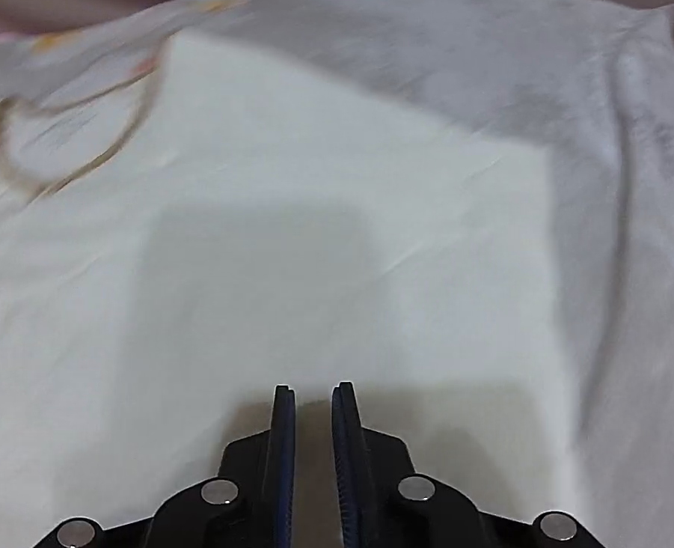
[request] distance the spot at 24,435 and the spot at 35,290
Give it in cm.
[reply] 8 centimetres
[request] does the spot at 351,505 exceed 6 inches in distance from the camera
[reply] no
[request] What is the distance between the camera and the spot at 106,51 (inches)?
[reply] 15 inches
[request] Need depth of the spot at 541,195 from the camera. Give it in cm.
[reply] 23 centimetres
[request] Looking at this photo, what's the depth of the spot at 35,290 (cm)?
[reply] 19 centimetres
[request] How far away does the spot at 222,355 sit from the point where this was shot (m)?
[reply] 0.16 metres
